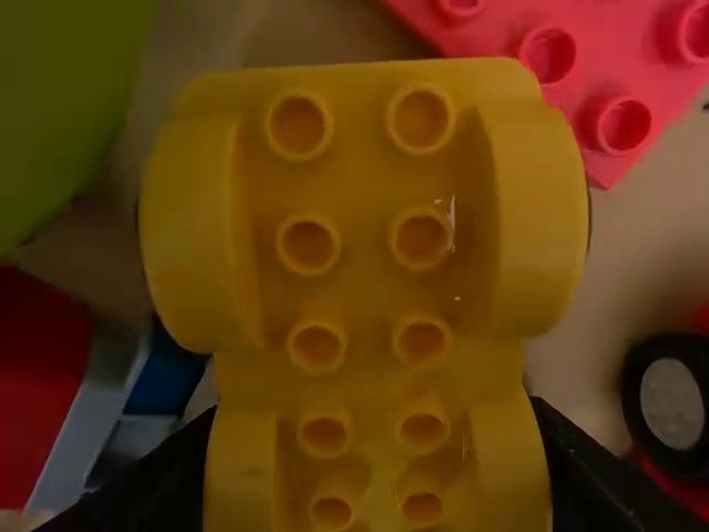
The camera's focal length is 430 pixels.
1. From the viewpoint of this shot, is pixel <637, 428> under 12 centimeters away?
Yes.
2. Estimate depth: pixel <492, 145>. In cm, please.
The camera is 5.2 centimeters from pixel <492, 145>.
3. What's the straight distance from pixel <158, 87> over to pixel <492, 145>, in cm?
Roughly 6.1 centimeters.
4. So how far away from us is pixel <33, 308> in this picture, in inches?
About 3.1 inches from the camera.
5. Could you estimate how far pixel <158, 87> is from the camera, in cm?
Depth: 7.7 centimeters.
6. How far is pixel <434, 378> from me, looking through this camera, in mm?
67 millimeters from the camera.
